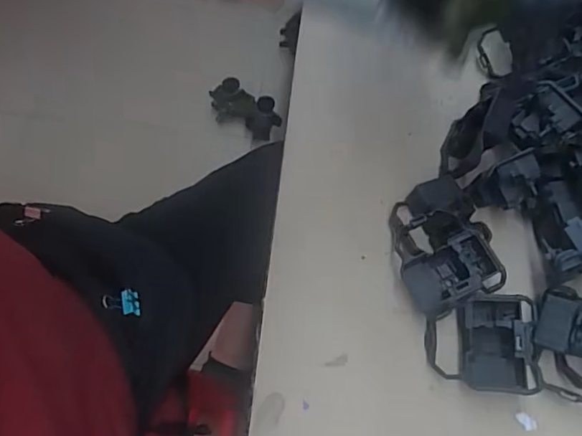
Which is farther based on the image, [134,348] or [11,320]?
[134,348]

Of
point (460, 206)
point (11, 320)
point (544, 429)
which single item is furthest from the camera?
point (460, 206)

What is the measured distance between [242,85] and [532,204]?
97.1 centimetres

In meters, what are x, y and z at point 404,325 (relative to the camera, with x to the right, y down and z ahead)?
(0.090, 0.085, 0.404)

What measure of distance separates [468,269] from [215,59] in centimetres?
84.3

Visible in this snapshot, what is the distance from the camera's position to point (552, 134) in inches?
15.61

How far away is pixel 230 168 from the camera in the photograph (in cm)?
69.4

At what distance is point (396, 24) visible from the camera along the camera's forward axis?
376mm

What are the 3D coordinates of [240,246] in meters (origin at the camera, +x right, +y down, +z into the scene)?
(-0.072, 0.040, 0.719)

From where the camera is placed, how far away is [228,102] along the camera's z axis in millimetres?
1288

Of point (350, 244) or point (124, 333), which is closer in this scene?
point (124, 333)

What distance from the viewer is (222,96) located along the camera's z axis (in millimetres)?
1285

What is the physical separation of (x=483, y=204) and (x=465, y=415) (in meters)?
0.175

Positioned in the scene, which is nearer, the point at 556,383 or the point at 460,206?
the point at 556,383

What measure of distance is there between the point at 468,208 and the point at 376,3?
0.583ft

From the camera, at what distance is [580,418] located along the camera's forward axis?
0.368 metres

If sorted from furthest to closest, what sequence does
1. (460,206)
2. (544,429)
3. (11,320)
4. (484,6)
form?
(460,206), (544,429), (484,6), (11,320)

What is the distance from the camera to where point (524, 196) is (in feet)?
1.393

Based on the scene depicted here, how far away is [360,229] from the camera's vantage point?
43.5 cm

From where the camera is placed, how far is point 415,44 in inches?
15.45

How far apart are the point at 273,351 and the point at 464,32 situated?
26.1cm

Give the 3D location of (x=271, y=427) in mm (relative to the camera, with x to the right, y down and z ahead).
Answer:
(-14, 148, 361)

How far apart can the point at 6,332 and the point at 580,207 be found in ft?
1.308
